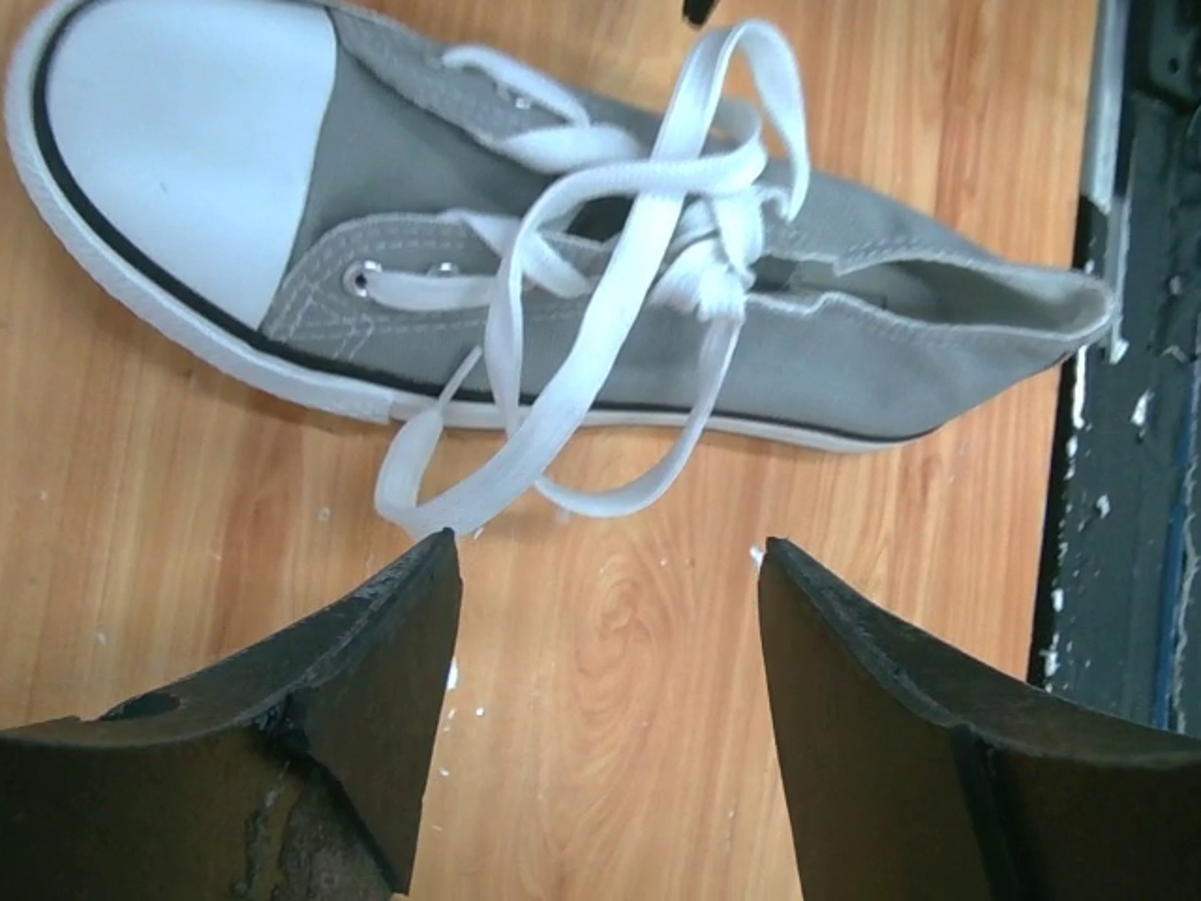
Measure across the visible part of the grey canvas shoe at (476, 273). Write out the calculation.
Real span ≈ 23.8 cm
Endpoints: (74, 254), (1112, 303)
Span in the image = √((1112 − 74)² + (303 − 254)²) = 1039 px
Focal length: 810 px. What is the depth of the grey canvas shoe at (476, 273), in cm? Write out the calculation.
Depth = focal length × real span / span in the image = 810 × 23.8 / 1039 = 18.6 cm
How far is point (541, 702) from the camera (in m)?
0.228
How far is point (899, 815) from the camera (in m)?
0.077
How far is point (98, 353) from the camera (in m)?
0.189
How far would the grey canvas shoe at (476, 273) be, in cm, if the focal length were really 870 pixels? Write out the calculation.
Depth = focal length × real span / span in the image = 870 × 23.8 / 1039 = 19.9 cm
